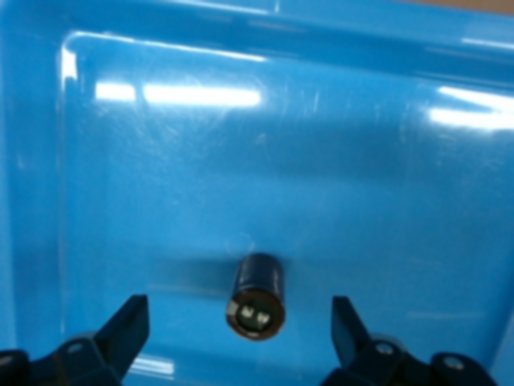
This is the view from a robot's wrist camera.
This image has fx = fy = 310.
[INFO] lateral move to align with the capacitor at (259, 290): 1.0 cm right
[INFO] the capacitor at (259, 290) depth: 15.4 cm
